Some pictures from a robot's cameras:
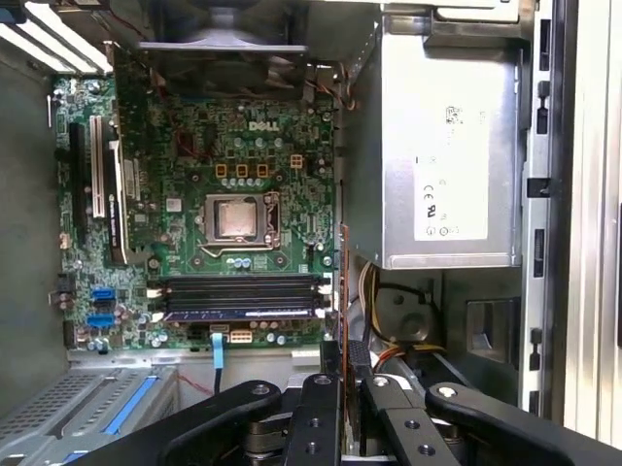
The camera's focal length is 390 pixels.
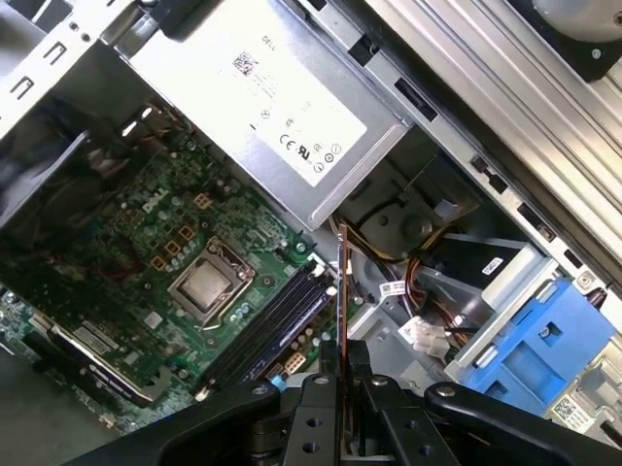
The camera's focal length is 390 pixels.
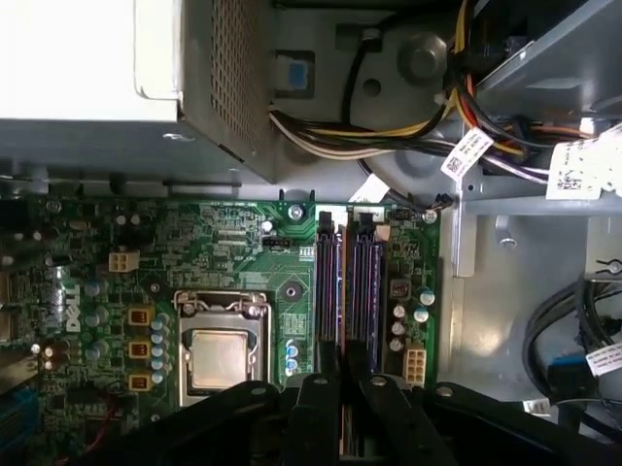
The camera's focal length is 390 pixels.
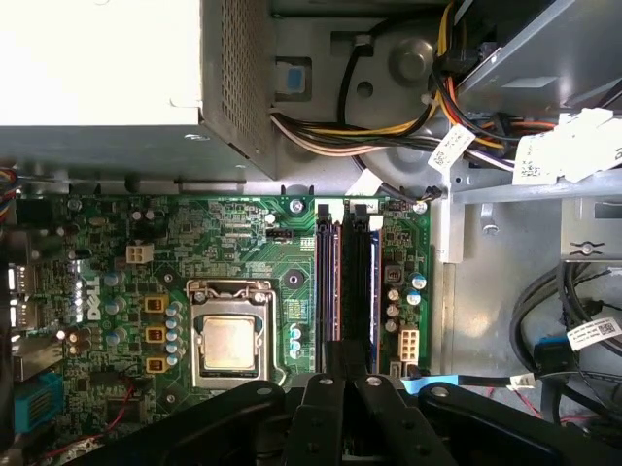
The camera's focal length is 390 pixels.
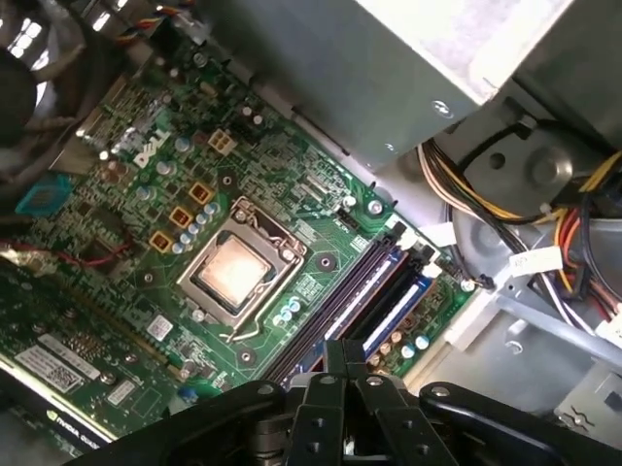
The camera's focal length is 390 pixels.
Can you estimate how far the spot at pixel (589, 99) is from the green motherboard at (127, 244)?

Approximately 27.0 cm.

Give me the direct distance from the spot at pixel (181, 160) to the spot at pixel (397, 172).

Approximately 12.9 cm.

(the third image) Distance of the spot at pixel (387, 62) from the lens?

Approximately 21.3 cm.

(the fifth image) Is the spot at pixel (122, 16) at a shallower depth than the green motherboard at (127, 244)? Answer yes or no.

Yes.

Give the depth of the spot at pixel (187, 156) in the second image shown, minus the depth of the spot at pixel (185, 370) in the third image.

12.8 cm.

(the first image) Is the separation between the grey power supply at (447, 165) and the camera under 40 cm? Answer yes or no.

Yes.

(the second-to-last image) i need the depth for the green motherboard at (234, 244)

Approximately 22.8 cm.

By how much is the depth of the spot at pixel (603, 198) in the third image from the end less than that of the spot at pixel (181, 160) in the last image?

12.2 cm.

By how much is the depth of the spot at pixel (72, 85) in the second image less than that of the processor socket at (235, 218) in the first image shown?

14.4 cm.

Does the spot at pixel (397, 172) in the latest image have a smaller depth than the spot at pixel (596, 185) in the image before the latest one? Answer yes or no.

No.

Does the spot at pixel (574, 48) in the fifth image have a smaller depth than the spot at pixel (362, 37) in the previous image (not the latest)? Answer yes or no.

Yes.

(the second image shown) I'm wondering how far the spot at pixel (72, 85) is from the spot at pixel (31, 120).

Approximately 2.7 cm.

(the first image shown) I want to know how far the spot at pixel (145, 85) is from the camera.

Approximately 31.8 cm.

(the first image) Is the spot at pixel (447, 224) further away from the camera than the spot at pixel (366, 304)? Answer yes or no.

No.

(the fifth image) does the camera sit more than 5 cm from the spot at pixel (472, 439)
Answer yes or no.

Yes.

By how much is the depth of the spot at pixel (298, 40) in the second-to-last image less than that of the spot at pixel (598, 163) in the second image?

14.4 cm.

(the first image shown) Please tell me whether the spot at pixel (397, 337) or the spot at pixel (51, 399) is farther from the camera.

The spot at pixel (397, 337).

